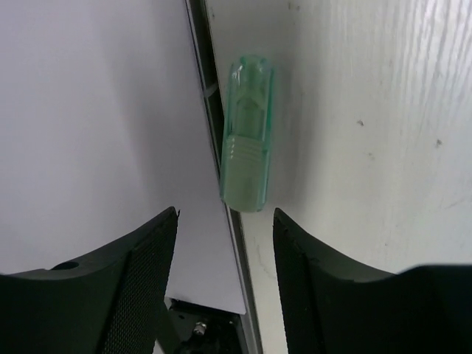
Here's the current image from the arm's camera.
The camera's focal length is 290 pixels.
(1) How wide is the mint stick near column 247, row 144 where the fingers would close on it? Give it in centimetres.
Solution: 2.3 centimetres
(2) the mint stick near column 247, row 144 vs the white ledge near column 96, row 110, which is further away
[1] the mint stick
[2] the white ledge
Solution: 2
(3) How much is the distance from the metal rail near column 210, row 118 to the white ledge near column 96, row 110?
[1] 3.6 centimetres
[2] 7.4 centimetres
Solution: 2
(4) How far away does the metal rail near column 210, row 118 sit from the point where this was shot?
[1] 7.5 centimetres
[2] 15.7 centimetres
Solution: 2
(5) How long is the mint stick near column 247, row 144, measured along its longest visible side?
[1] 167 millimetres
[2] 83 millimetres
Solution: 2
